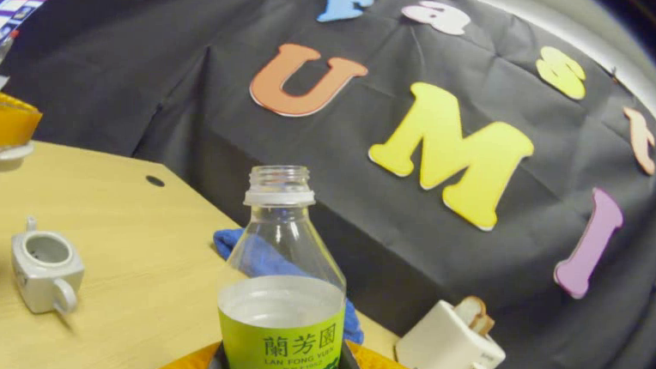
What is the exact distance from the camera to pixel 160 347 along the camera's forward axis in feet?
0.623

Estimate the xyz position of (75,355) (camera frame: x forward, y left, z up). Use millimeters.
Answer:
(110, 208, -154)

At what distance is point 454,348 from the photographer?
32.8 centimetres

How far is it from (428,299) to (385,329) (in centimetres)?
13.5

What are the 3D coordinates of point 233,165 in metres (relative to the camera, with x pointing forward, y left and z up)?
(0.770, 0.273, 0.069)

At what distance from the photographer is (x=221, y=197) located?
2.451 feet

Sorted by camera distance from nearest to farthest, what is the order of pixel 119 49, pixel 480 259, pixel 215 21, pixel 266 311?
pixel 266 311
pixel 480 259
pixel 119 49
pixel 215 21

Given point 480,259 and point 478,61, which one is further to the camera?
point 478,61

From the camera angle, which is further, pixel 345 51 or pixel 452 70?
pixel 345 51

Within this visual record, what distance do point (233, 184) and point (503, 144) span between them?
0.758 metres

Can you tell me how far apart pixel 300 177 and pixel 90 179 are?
0.603 meters

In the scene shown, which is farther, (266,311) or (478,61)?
(478,61)

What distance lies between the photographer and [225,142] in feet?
2.645

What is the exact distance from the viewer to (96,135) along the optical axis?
727 millimetres

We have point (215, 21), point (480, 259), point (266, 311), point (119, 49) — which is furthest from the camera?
point (215, 21)

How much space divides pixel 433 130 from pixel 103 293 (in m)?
0.765

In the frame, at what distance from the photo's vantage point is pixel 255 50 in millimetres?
946

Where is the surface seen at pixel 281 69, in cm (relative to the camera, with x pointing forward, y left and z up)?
(87.4, 14.4, 45.6)

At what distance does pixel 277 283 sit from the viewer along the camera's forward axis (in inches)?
4.10

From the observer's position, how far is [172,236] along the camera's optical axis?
1.434ft

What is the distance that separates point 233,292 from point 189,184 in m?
0.801

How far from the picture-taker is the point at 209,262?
1.408ft

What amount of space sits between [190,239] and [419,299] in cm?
52.2
